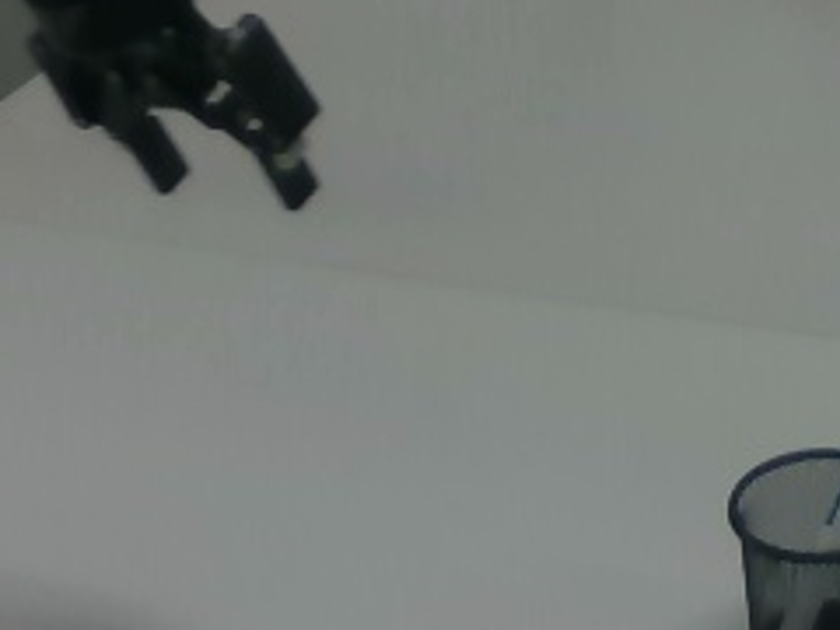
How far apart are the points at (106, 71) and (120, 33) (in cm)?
5.0
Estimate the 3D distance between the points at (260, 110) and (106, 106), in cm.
10.2
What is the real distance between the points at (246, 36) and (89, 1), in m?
0.070
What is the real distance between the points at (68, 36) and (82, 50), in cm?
0.9
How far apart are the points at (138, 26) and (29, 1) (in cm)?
5.0
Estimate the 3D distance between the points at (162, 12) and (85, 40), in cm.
3.7
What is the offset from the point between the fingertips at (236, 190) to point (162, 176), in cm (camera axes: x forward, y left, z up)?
1.8, 4.0, 0.9
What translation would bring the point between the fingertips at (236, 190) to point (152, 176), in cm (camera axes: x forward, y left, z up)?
1.3, 4.4, 0.8
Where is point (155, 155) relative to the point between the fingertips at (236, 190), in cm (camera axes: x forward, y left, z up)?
1.2, 4.2, 1.9
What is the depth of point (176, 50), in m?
0.966
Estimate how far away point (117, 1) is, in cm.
93.9
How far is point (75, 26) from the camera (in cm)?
94.6
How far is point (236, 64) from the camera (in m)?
0.949
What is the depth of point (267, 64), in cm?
96.4
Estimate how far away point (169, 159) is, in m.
1.076
